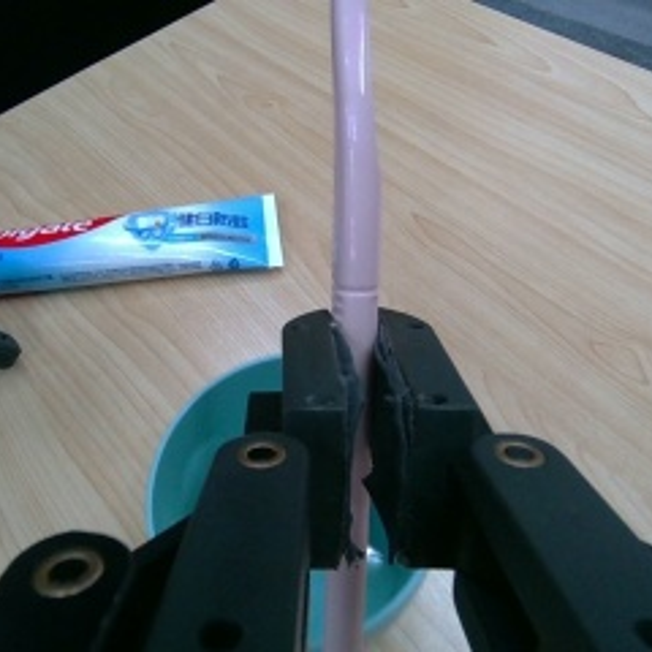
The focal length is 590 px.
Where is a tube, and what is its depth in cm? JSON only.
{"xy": [215, 237], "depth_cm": 34.4}
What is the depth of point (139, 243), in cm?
34.0
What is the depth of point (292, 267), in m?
0.345
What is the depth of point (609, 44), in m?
1.508
